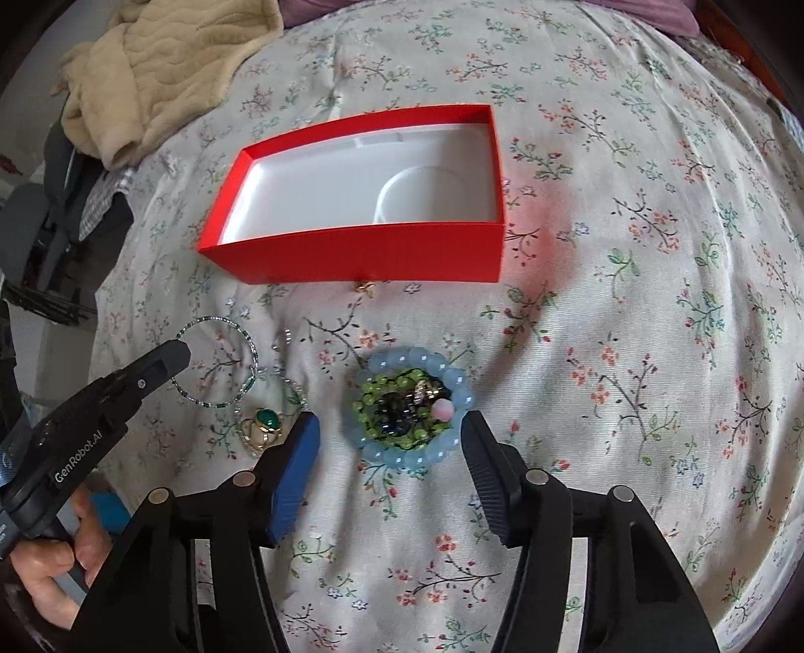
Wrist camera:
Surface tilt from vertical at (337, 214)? Approximately 87°.
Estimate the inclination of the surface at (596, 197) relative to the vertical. Approximately 90°.
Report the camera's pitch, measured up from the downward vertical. Approximately 21°.
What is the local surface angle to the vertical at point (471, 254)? Approximately 2°.
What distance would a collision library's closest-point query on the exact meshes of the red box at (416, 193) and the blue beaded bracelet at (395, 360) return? Approximately 38 mm.
